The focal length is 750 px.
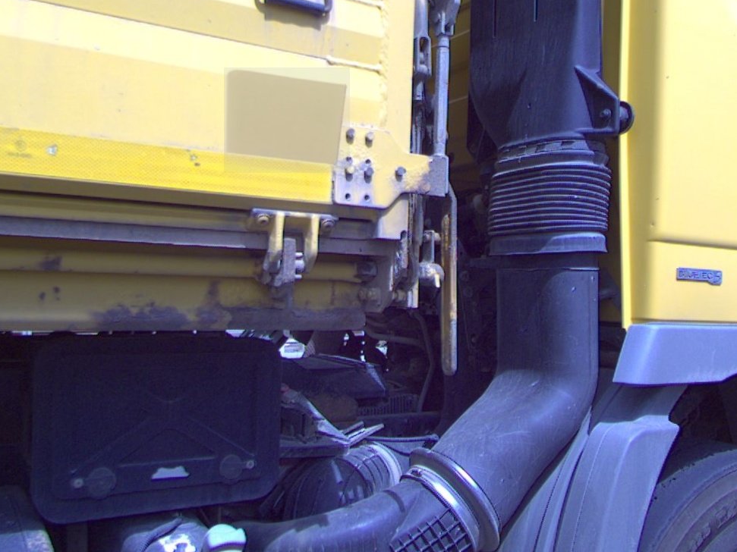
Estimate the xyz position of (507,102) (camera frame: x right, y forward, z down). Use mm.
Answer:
(365, 1964, -437)

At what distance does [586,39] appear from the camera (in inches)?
65.7

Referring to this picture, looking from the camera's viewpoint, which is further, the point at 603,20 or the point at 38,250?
the point at 603,20

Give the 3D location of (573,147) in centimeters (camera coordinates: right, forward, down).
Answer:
(43, 158, -26)

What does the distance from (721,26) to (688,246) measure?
1.48 feet

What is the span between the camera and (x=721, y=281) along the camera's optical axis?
160cm

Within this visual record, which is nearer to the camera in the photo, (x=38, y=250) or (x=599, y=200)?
(x=38, y=250)

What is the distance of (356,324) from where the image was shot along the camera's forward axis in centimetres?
281

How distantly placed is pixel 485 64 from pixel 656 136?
51 centimetres

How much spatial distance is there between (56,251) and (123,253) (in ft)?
0.79

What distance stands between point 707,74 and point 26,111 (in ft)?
4.49

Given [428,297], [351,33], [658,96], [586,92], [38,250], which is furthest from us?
[428,297]

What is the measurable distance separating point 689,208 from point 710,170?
90 mm

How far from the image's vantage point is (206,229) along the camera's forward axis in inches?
46.5

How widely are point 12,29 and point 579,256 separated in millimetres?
1323

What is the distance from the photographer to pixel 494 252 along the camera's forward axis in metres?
1.84

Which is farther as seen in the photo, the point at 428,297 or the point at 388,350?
the point at 388,350

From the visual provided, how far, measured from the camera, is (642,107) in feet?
5.34

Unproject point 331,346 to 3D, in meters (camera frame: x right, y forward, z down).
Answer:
(-0.16, 3.30, 0.30)

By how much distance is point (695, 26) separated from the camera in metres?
1.60

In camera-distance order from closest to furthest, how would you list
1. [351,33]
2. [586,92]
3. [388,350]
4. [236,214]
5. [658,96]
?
[236,214], [351,33], [658,96], [586,92], [388,350]

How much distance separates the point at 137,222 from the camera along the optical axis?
1.13 metres

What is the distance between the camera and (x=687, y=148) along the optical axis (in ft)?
4.86
